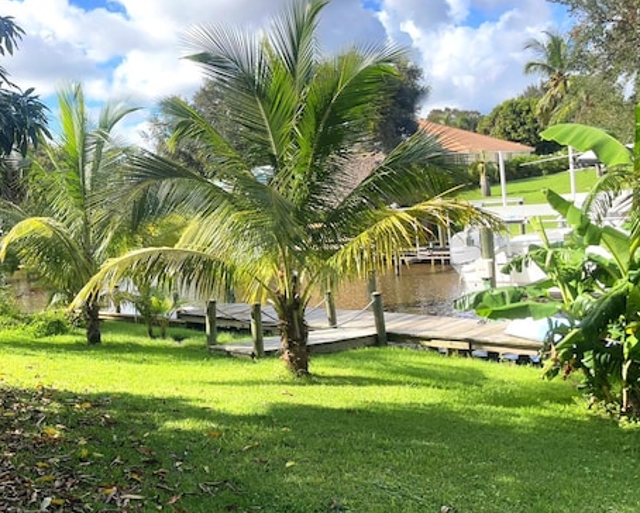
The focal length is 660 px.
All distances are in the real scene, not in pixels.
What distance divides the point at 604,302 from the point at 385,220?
2.72m

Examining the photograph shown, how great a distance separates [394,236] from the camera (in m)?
8.12

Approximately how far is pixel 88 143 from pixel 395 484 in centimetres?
1048

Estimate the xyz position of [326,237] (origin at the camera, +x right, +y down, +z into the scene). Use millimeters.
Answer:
(82, -249, 8807)

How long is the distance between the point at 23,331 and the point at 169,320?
434 cm

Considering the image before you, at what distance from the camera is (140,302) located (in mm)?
14912

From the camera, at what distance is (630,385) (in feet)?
23.8

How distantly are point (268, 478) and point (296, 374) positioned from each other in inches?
187

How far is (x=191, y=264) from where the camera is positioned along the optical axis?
28.4ft

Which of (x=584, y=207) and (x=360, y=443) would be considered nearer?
(x=360, y=443)

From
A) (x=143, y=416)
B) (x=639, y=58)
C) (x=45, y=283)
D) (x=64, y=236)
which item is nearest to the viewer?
(x=143, y=416)

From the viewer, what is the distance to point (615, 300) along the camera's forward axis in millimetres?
6654

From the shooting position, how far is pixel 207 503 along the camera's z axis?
404 centimetres

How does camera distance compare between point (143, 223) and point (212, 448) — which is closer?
point (212, 448)

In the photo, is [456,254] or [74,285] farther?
[456,254]

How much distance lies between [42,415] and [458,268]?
22.6 meters

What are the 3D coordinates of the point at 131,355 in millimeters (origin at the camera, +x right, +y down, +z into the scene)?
(-3319, 1753, 11611)

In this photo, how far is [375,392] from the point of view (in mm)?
8560

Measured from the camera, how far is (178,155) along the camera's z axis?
3274 cm

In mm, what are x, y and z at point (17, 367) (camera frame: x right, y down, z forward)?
(-4305, 1575, 9343)

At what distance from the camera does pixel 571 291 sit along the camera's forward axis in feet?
25.4

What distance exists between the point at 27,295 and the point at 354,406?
23.4 metres

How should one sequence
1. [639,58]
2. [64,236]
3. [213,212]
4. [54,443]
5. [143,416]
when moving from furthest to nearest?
[639,58], [64,236], [213,212], [143,416], [54,443]
